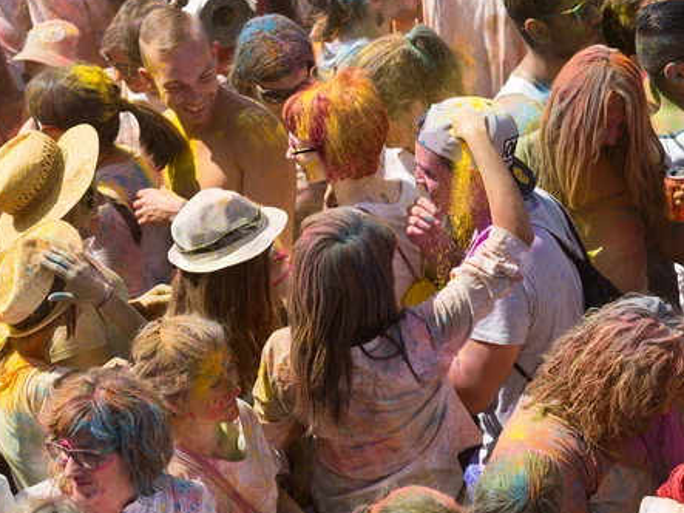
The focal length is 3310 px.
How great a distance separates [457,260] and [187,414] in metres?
1.95

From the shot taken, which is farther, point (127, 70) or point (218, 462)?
point (127, 70)

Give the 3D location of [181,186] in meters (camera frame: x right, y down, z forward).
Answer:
(-0.62, -0.27, 12.90)

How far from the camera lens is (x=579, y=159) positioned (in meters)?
11.4

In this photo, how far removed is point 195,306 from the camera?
407 inches

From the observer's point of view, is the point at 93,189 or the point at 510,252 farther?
the point at 93,189

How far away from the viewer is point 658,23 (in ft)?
40.4

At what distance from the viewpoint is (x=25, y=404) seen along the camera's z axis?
9715 mm

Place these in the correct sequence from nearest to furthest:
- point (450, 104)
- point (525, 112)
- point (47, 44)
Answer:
1. point (450, 104)
2. point (525, 112)
3. point (47, 44)

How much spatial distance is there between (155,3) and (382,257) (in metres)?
5.10

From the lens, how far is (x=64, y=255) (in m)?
10.0

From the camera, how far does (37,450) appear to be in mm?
9926

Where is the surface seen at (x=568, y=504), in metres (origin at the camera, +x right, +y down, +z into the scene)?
(0.61, 0.67, 8.91)

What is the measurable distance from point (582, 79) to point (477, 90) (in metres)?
4.56

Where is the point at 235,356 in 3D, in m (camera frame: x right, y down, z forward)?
(-0.33, 0.31, 10.28)

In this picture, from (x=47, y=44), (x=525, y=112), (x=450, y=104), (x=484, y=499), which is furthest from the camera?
(x=47, y=44)

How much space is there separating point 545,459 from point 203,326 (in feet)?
3.99

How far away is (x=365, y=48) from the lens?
1297cm

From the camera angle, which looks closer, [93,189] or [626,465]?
[626,465]

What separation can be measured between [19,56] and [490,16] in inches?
87.9

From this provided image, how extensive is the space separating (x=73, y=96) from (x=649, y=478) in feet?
12.5

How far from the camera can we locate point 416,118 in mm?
12575

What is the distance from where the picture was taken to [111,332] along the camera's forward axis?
35.2ft
